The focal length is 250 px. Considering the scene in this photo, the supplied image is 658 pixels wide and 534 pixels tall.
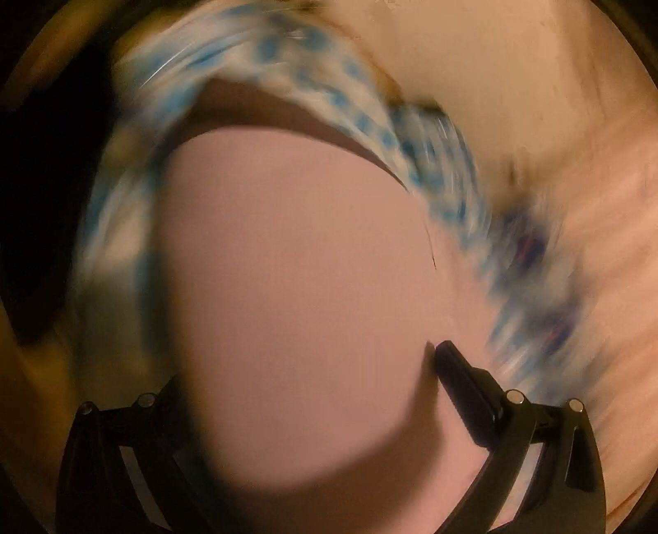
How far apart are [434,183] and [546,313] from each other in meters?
0.769

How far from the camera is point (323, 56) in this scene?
15.11 inches

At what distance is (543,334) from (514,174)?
815 mm

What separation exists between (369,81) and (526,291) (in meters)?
1.032

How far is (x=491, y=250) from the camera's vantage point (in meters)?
0.793

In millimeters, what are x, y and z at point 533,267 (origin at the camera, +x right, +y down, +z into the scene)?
(903, -28, 871)

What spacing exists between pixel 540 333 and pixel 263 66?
1.244m

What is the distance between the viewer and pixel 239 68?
27.0 centimetres

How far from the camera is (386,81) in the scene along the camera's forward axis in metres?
0.663

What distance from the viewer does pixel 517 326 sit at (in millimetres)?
687

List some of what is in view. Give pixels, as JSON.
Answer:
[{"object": "pink garment", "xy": [296, 287]}]

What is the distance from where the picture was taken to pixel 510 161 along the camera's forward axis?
0.996 meters

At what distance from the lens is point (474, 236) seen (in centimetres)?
77.0

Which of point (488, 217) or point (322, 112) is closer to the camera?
point (322, 112)

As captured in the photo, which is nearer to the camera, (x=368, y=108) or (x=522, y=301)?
(x=368, y=108)

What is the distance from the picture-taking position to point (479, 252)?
0.775 meters

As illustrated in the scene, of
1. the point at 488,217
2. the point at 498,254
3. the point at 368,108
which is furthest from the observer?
the point at 498,254

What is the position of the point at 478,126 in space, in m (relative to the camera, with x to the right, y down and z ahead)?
(0.755, -0.752, 0.975)
